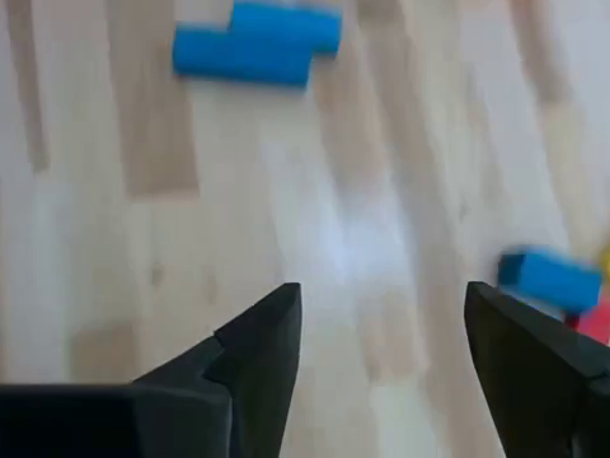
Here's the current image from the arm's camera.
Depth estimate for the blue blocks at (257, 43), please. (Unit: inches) 11.3 in
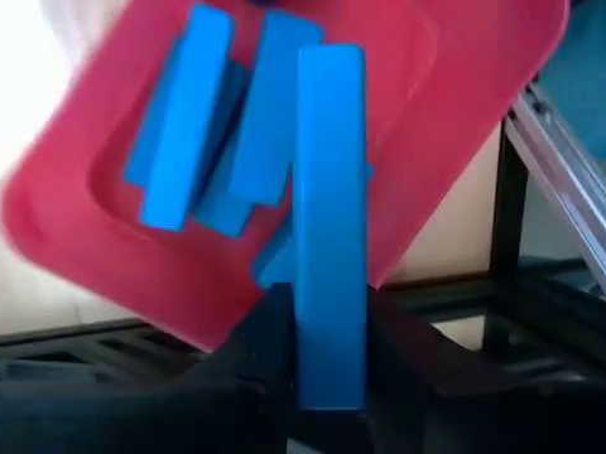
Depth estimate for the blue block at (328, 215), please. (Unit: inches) 3.3 in
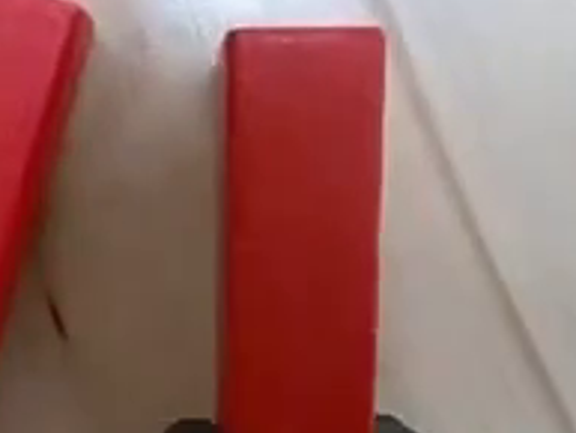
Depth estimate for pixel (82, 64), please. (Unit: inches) 4.1 in
